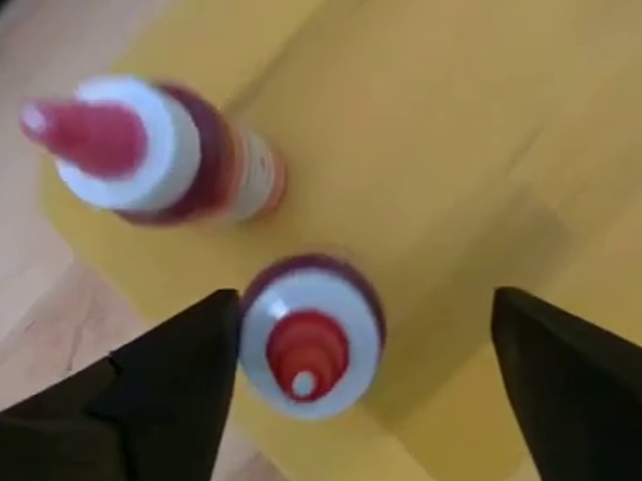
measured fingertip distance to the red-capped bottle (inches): 0.7
